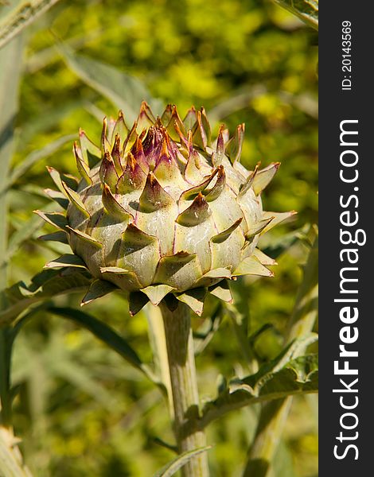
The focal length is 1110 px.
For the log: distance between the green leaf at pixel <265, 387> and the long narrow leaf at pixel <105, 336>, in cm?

9.4 cm

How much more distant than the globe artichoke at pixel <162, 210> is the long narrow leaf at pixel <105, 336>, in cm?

8.2 cm

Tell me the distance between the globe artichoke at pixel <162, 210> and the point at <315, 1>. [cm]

12.8 cm

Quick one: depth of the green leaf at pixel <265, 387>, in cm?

48.4 cm

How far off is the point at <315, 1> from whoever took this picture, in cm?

50.5 cm

